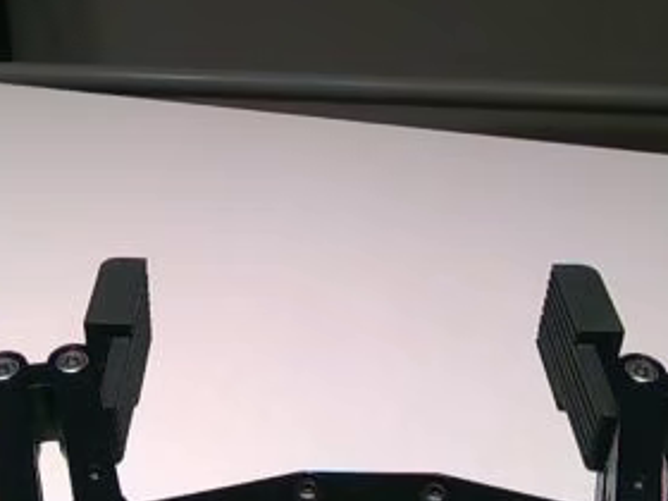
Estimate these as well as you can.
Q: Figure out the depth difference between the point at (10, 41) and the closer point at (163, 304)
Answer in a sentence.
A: The gap is 66.0 cm.
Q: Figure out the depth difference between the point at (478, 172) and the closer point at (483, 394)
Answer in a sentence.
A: The gap is 11.3 cm.
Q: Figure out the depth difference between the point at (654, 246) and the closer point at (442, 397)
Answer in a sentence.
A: The gap is 7.2 cm.
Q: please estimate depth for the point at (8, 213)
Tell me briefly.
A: Maybe 39.3 cm.
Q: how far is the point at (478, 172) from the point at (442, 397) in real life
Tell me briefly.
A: About 14.4 cm.
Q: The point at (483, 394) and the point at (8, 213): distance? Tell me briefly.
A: approx 21.2 cm
